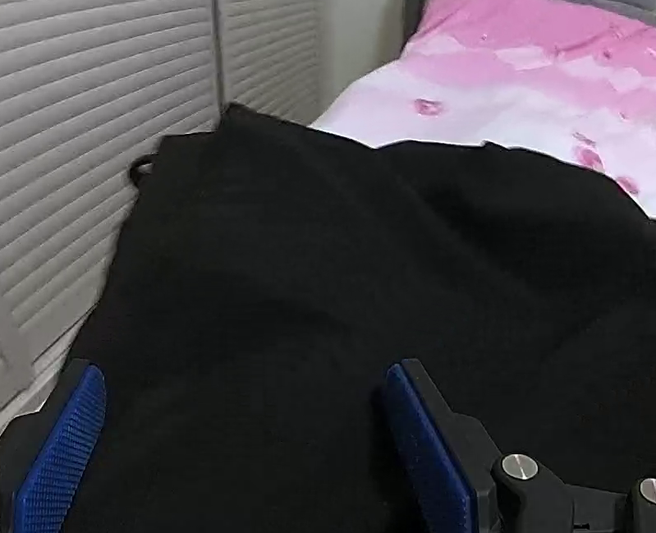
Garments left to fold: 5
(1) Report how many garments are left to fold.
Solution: 5 garments
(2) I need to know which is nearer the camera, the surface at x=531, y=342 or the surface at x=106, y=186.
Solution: the surface at x=531, y=342
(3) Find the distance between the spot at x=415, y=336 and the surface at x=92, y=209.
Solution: 918mm
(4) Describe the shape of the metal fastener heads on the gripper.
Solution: Round, like discs
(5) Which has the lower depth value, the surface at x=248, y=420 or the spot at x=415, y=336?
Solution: the surface at x=248, y=420
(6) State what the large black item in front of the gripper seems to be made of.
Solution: It seems to be made of woven fabric.
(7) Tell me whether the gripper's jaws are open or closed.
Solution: Open
